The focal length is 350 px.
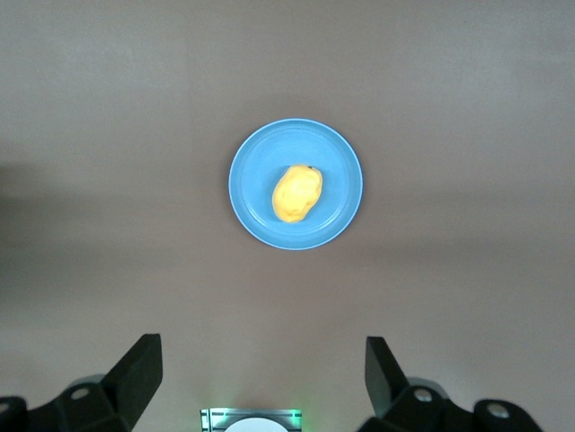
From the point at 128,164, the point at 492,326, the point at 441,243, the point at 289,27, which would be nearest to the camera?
the point at 289,27

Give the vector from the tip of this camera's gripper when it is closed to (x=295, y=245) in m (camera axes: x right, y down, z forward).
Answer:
(0.019, -0.016, 0.391)

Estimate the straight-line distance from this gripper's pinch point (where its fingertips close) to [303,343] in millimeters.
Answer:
489

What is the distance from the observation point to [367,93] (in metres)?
0.503

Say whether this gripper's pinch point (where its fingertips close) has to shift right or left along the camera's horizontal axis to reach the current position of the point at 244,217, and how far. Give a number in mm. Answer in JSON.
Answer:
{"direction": "left", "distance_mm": 59}

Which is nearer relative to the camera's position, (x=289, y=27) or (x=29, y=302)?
(x=289, y=27)

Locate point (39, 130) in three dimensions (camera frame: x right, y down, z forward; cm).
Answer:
(-37.5, -13.1, 51.7)

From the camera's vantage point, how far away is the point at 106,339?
2.034ft

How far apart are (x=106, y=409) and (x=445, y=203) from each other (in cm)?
54.5

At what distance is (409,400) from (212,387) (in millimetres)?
635

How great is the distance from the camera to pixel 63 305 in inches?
23.62

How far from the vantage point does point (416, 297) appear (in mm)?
596

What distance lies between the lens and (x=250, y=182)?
1.752 feet

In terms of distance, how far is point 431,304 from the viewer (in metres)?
0.600

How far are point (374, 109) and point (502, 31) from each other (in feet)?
0.662

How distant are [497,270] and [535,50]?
13.32 inches

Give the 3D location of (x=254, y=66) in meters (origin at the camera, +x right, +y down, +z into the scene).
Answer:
(-0.050, -0.215, 0.493)

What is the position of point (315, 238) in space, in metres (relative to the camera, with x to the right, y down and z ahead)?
(0.041, 0.033, 0.555)

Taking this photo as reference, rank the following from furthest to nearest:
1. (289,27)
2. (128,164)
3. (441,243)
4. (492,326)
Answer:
1. (492,326)
2. (441,243)
3. (128,164)
4. (289,27)

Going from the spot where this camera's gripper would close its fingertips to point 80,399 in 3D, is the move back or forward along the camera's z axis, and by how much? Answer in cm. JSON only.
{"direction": "back", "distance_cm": 6.1}

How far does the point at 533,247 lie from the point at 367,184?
0.987 feet

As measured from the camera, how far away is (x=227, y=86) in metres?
0.501

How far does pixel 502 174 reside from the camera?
0.537 m

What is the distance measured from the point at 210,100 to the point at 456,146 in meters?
0.375

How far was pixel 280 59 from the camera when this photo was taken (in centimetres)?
49.1

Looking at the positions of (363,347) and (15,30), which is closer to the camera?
(15,30)

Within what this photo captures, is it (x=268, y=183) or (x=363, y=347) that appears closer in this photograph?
(x=268, y=183)
